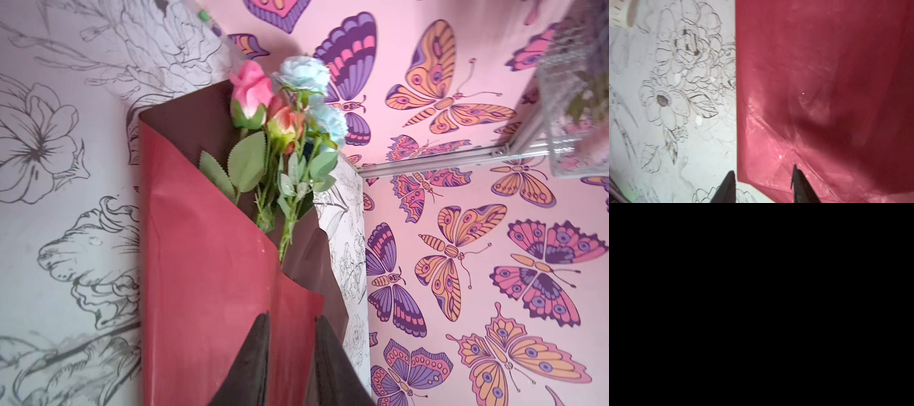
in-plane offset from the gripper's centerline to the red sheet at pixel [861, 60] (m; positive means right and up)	[0.07, 0.05]
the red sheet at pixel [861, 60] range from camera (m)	0.12
